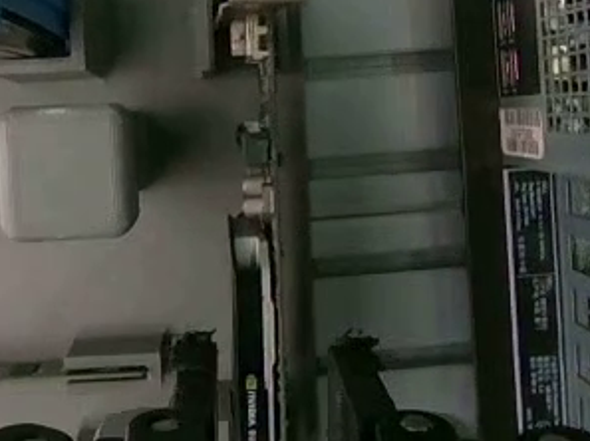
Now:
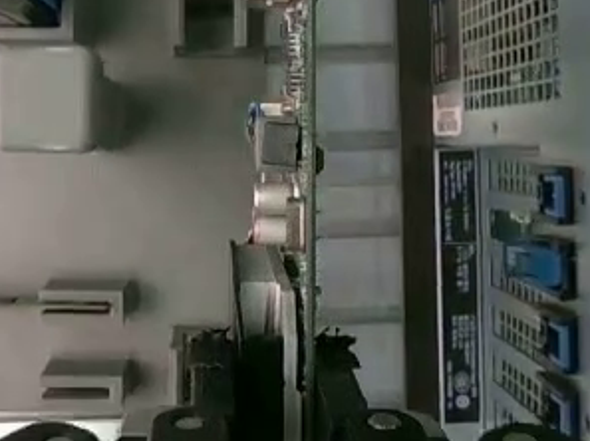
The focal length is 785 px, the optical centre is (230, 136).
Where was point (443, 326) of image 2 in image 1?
[521, 368]
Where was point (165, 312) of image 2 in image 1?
hidden
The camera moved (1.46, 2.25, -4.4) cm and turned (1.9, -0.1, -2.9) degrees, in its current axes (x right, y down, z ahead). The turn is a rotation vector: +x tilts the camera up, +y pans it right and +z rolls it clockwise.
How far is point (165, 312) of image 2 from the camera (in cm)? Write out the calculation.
Same point in image 1: hidden, so can't triangulate
Depth ≈ 35.0 cm
